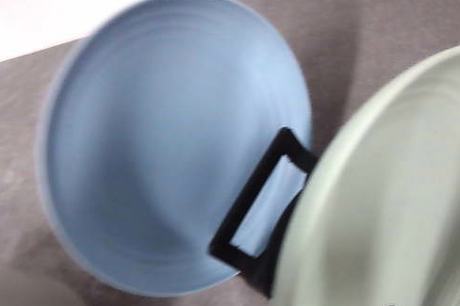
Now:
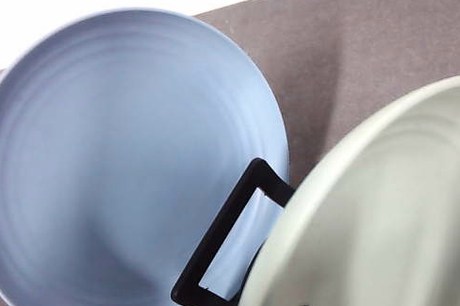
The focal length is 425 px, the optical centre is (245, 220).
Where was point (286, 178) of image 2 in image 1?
[308, 145]
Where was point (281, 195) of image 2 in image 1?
[304, 161]
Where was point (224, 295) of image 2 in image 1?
[252, 252]
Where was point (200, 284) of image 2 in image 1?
[230, 243]
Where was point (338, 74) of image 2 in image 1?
[356, 52]
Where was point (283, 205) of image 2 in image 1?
[307, 170]
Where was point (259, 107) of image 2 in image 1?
[286, 82]
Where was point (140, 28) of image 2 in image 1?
[184, 9]
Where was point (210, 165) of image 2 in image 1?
[240, 135]
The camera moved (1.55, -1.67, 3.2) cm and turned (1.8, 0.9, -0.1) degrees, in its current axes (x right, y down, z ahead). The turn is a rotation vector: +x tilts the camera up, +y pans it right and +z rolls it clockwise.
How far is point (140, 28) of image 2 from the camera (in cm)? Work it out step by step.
Match in image 1: (184, 9)
Lens distortion: small
With the camera's turn undone = (184, 9) rotated by (-1.8, -0.9, 0.1) degrees = (178, 25)
Parallax in x = 178 − 140 = 38 px
Pixels from centre = 178 − 245 = -67 px
Depth = (focal length × move right − pixels from centre × move ahead) / parallax = (425 × 1.55 − (-67) × 3.2) / 38 = (658.75 − (-214.4)) / 38 = 873.15 / 38 = 23.0 cm
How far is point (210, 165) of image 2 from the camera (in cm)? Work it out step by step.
Match in image 1: (240, 135)
Lens distortion: small
With the camera's turn undone = (240, 135) rotated by (-1.8, -0.9, 0.1) degrees = (234, 149)
Parallax in x = 234 − 210 = 24 px
Pixels from centre = 234 − 245 = -11 px
Depth = (focal length × move right − pixels from centre × move ahead) / parallax = (425 × 1.55 − (-11) × 3.2) / 24 = (658.75 − (-35.2)) / 24 = 693.95 / 24 = 28.9 cm
